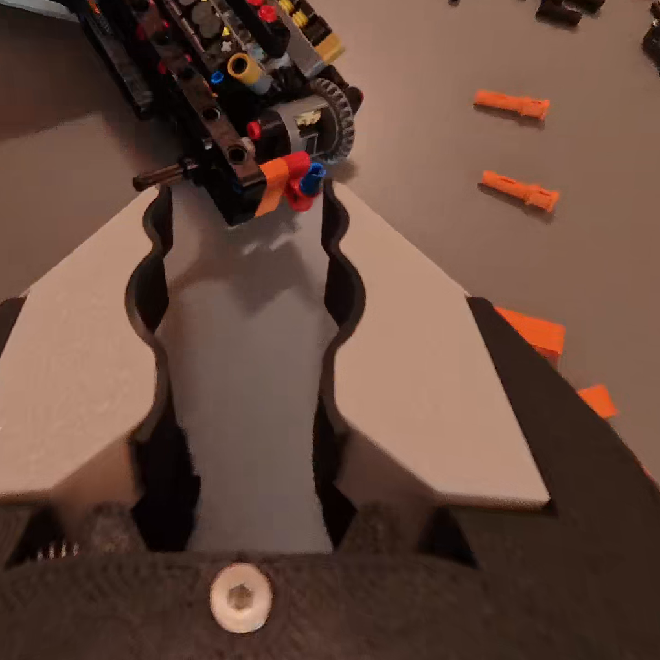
[INFO] distance from camera to the spot at [490, 657]: 54 mm
[INFO] the spot at [206, 116] camera depth: 140 mm
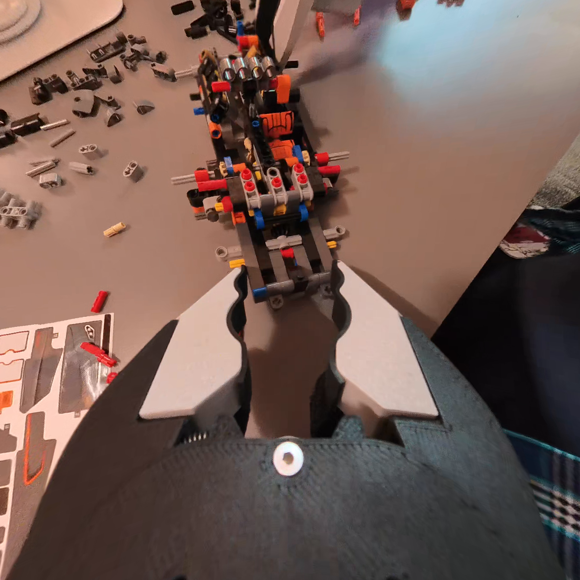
[INFO] distance from camera to the spot at [477, 271]: 162 mm
[INFO] the spot at [573, 114] camera depth: 189 mm
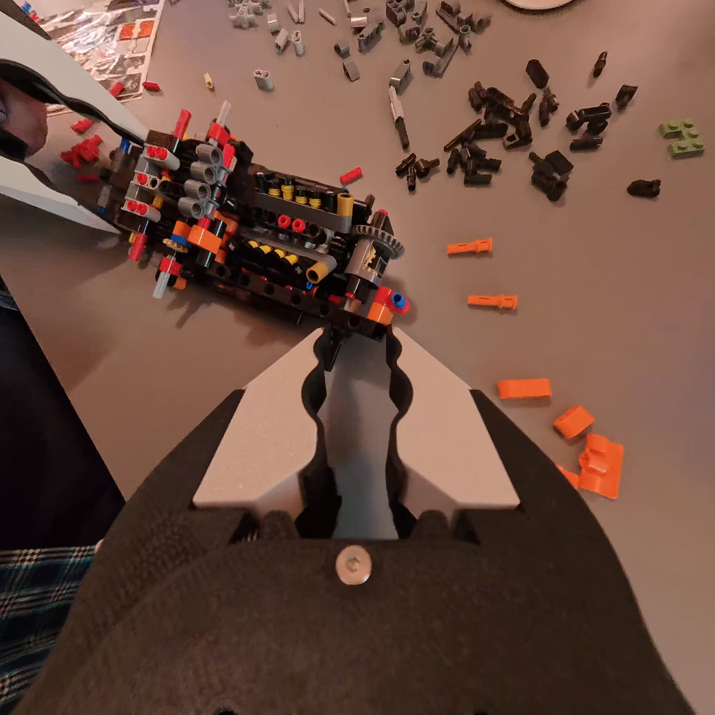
[INFO] distance from camera to the spot at [189, 283]: 198 mm
[INFO] the spot at [19, 419] camera depth: 176 mm
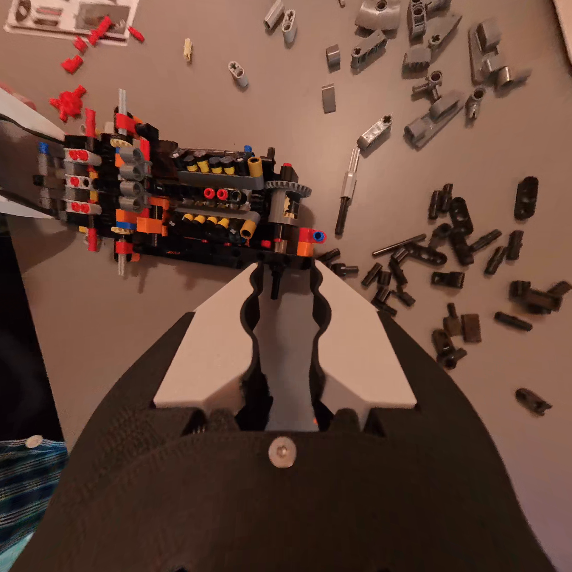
[INFO] distance from camera to the spot at [124, 121]: 150 mm
[INFO] the spot at [120, 216] camera depth: 150 mm
